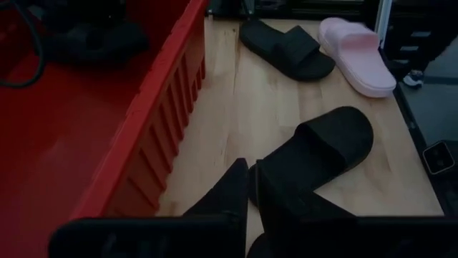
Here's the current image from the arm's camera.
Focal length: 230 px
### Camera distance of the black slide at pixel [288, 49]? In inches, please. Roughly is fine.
Around 19 in.

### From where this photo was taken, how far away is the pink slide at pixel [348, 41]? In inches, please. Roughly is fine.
Around 20 in.

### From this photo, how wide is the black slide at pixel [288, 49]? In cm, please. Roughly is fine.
Around 11 cm.

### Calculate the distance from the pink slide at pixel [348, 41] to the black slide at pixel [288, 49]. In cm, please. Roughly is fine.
Around 15 cm.

